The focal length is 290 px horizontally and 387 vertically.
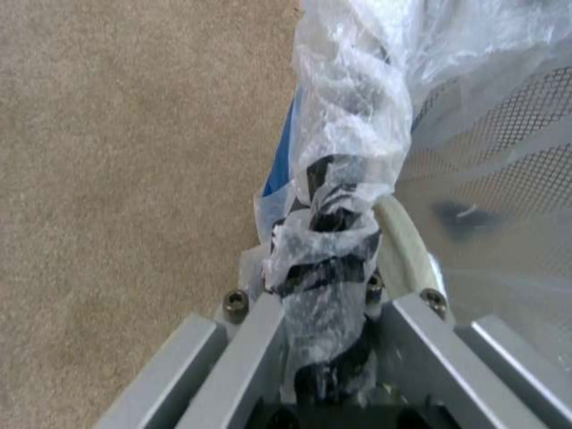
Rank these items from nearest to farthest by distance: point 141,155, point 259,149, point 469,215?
1. point 469,215
2. point 141,155
3. point 259,149

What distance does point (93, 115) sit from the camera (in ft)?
1.143

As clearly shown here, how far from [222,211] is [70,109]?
0.203 m

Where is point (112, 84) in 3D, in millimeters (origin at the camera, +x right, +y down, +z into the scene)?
(-222, -126, 363)

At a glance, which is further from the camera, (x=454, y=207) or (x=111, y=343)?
(x=111, y=343)

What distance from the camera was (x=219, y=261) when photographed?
35.0cm

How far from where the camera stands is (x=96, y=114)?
13.76 inches

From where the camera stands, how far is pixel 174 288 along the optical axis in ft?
1.081

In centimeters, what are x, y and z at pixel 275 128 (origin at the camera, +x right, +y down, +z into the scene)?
(-1.7, -9.4, 41.0)

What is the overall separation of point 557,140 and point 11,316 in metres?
0.460

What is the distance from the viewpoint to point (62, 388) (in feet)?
0.922

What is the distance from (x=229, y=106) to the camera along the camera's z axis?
0.398m

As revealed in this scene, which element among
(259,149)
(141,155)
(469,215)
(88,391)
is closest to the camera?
(469,215)

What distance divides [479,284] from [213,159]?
0.994ft

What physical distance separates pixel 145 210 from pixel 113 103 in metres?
0.113

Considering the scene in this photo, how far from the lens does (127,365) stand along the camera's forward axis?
0.987 feet

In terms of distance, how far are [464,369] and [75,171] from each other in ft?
1.286

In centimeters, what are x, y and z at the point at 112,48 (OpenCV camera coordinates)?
(-22.9, -16.5, 37.3)

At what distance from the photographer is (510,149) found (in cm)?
18.9

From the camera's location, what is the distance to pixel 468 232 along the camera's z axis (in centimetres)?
23.1

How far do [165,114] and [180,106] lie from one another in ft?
0.068

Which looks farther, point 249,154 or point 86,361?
point 249,154
